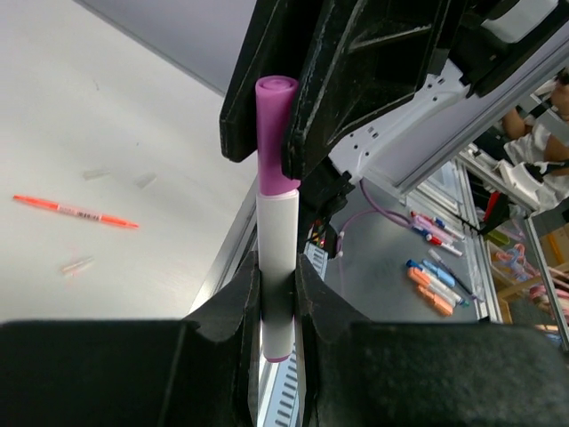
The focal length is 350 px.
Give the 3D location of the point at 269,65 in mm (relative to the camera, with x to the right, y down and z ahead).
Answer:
(-4, -40, 90)

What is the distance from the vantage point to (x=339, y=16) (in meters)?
0.08

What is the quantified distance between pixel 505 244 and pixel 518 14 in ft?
8.39

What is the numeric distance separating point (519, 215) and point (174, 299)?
4.575 ft

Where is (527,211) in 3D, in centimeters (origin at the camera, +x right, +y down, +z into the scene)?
(93.0, -2.1, 131.8)

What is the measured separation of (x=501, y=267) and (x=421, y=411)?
2811 mm

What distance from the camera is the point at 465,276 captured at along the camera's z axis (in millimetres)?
795

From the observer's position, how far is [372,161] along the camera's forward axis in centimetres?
48.0

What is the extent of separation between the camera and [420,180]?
834mm

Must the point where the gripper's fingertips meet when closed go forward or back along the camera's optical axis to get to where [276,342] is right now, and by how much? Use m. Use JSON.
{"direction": "back", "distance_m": 0.018}

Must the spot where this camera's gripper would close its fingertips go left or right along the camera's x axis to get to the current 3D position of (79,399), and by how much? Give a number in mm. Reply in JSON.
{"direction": "left", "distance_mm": 16}

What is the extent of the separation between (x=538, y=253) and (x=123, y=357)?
2.42 m

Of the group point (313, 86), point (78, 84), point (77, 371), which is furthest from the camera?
point (78, 84)

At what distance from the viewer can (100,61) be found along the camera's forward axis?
594mm

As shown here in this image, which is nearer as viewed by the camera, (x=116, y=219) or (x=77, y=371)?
(x=77, y=371)

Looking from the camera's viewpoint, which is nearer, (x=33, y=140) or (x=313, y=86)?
(x=313, y=86)

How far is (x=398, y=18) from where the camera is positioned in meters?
0.12

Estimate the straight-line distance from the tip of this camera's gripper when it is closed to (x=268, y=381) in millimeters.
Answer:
335

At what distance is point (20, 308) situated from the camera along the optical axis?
342 millimetres

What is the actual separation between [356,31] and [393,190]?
798 millimetres

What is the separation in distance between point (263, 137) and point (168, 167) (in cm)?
48.3

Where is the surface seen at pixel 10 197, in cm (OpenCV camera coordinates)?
(-31.8, -2.2, 39.5)

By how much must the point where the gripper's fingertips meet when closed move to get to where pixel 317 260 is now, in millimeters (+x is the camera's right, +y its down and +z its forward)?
(56, 54, 439)

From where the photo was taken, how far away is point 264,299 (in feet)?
0.40

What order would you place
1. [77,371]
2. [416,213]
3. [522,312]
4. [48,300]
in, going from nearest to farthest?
[77,371] < [48,300] < [416,213] < [522,312]

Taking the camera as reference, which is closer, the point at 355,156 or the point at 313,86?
the point at 313,86

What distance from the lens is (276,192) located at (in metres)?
0.10
